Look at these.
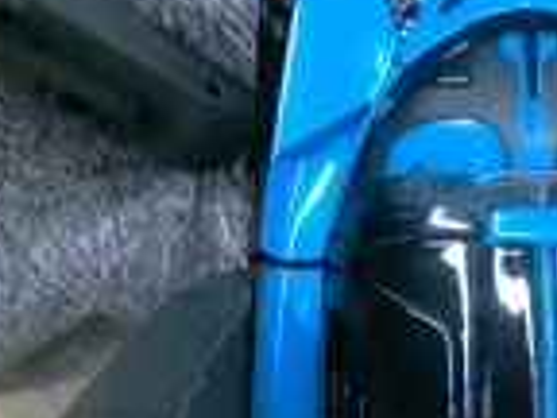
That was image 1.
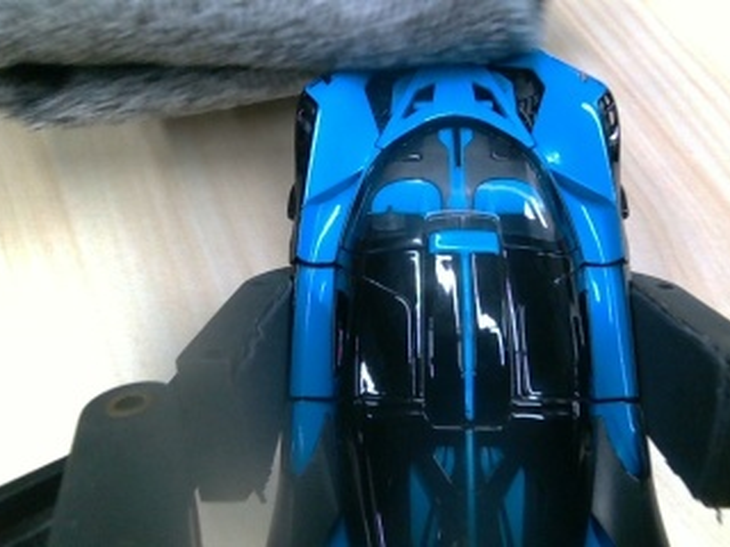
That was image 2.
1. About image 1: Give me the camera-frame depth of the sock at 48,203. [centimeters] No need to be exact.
15
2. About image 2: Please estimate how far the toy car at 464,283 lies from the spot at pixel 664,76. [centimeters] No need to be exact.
14
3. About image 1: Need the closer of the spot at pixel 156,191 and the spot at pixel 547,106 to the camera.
spot at pixel 547,106
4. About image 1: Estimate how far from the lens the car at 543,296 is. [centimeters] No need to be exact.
8
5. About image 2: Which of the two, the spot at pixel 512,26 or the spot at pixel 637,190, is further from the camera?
spot at pixel 637,190
